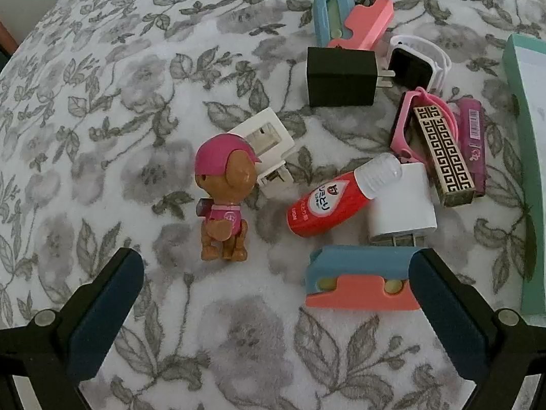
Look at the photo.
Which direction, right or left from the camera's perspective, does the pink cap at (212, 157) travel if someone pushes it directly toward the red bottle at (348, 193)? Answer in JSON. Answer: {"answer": "right"}
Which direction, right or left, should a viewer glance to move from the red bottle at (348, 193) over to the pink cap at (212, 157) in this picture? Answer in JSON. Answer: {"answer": "left"}
